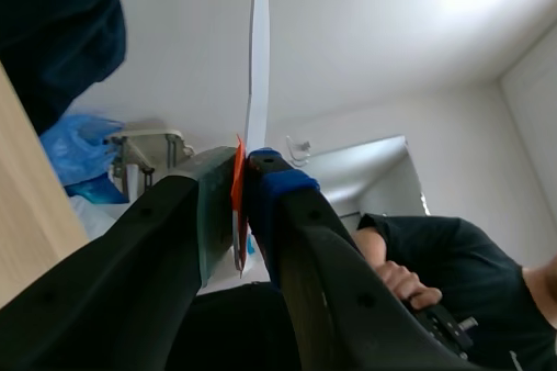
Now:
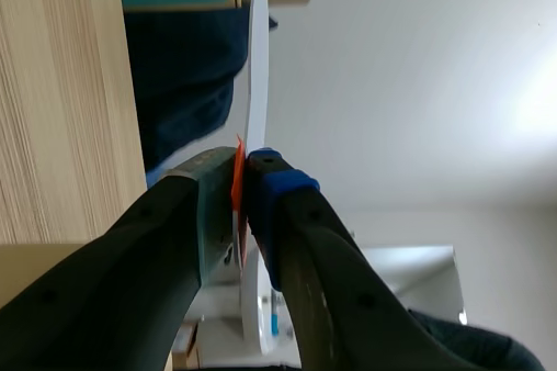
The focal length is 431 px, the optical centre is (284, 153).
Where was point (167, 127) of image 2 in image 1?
[54, 74]
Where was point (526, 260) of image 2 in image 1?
[472, 136]
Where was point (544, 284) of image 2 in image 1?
[490, 155]
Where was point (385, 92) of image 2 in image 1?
out of view
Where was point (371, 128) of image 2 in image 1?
[302, 36]
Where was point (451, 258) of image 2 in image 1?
[404, 148]
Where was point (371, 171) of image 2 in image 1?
[312, 80]
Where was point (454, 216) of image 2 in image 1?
[401, 108]
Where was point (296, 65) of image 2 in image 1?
out of view
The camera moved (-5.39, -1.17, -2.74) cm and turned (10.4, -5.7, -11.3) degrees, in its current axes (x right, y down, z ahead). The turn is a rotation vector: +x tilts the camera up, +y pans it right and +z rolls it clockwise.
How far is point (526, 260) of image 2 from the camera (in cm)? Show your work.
Match in image 1: (472, 136)
Lens distortion: small
Without the rotation = (472, 136) rotated by (-10.4, 5.7, 11.3) degrees = (521, 260)
Shift in x = 521 - 526 = -5 px, too small to triangulate
Estimated depth ≈ 236.8 cm
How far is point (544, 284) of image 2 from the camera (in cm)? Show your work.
Match in image 1: (490, 155)
Lens distortion: small
Without the rotation = (490, 155) rotated by (-10.4, 5.7, 11.3) degrees = (539, 285)
Shift in x = 539 - 544 = -5 px, too small to triangulate
Estimated depth ≈ 231.8 cm
